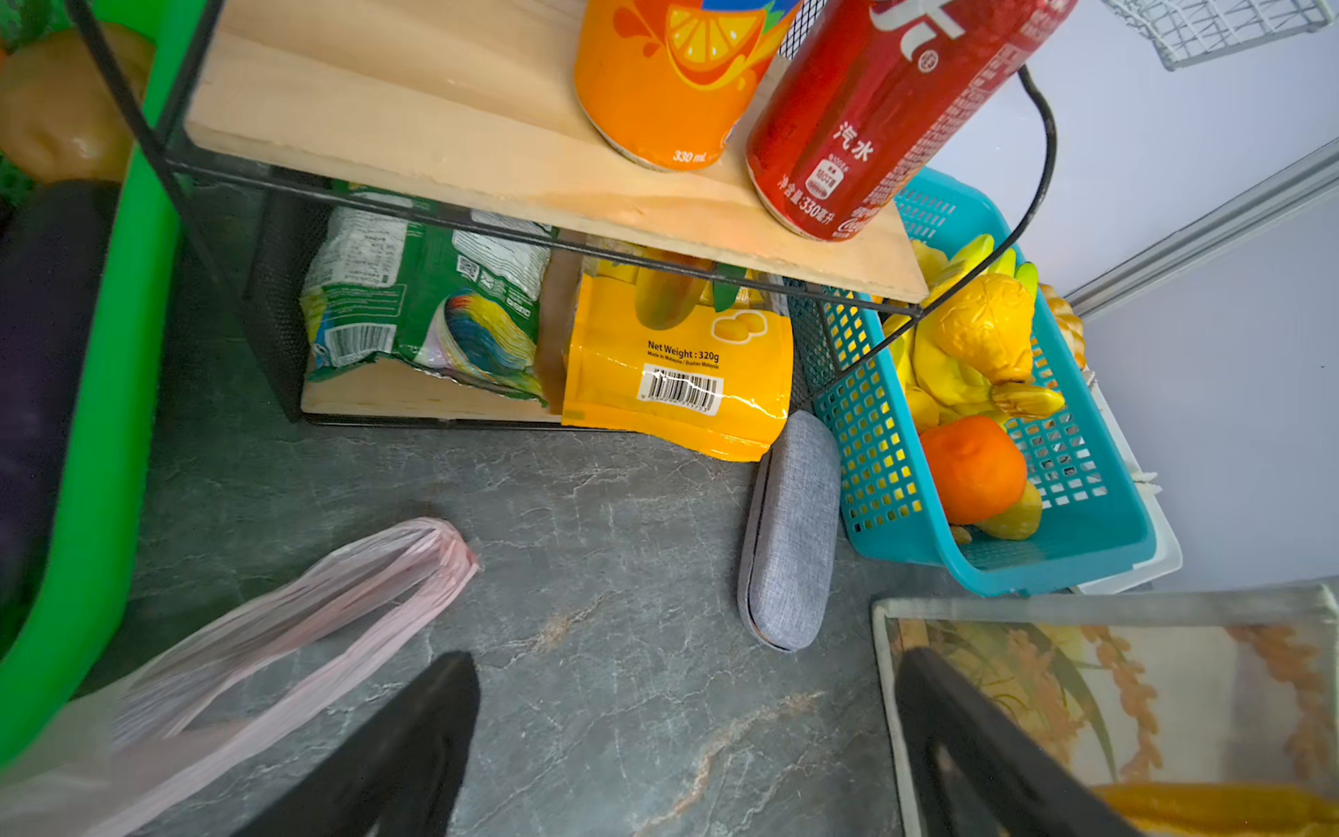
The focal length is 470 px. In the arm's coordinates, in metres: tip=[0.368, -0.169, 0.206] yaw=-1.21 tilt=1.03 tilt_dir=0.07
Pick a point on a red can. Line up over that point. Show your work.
Red can: at (899, 65)
Spot straight below the gripper: (515, 687)
Gap right in the picture ≈ 0.056 m
Gap up in the picture ≈ 0.164 m
Picture right, in the arm's axes = (cos(yaw), sin(yaw)) = (cos(-1.21), sin(-1.21)) = (0.353, -0.936)
Picture up, in the arm's axes = (-sin(yaw), cos(yaw)) = (0.936, 0.353)
Move = gap right × picture right + gap up × picture up = 0.056 × (0.353, -0.936) + 0.164 × (0.936, 0.353) = (0.173, 0.005) m
Goal = tip + move = (0.368, -0.169) + (0.173, 0.005) = (0.541, -0.164) m
Length of the move = √(0.173² + 0.005²) = 0.173 m
Lined up to begin with (within 0.02 m)? 0.173 ≥ 0.02, so no
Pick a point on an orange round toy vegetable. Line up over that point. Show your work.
Orange round toy vegetable: at (978, 466)
Spot straight below the gripper: (515, 687)
Gap right in the picture ≈ 0.275 m
Gap up in the picture ≈ 0.124 m
Picture right, in the arm's axes = (cos(yaw), sin(yaw)) = (cos(-1.21), sin(-1.21)) = (0.353, -0.936)
Picture up, in the arm's axes = (-sin(yaw), cos(yaw)) = (0.936, 0.353)
Move = gap right × picture right + gap up × picture up = 0.275 × (0.353, -0.936) + 0.124 × (0.936, 0.353) = (0.213, -0.214) m
Goal = tip + move = (0.368, -0.169) + (0.213, -0.214) = (0.581, -0.383) m
Length of the move = √(0.213² + (-0.214)²) = 0.302 m
Lined up to begin with (within 0.02 m)? 0.302 ≥ 0.02, so no
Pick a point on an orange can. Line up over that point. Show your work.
Orange can: at (671, 59)
Spot straight below the gripper: (515, 687)
Gap right in the picture ≈ -0.011 m, ignoring height (the point only appears right of the landing spot because of the viewpoint)
Gap up in the picture ≈ 0.160 m
Picture right, in the arm's axes = (cos(yaw), sin(yaw)) = (cos(-1.21), sin(-1.21)) = (0.353, -0.936)
Picture up, in the arm's axes = (-sin(yaw), cos(yaw)) = (0.936, 0.353)
Move = gap right × picture right + gap up × picture up = -0.011 × (0.353, -0.936) + 0.160 × (0.936, 0.353) = (0.146, 0.067) m
Goal = tip + move = (0.368, -0.169) + (0.146, 0.067) = (0.514, -0.102) m
Length of the move = √(0.146² + 0.067²) = 0.161 m
Lined up to begin with (within 0.02 m)? 0.161 ≥ 0.02, so no
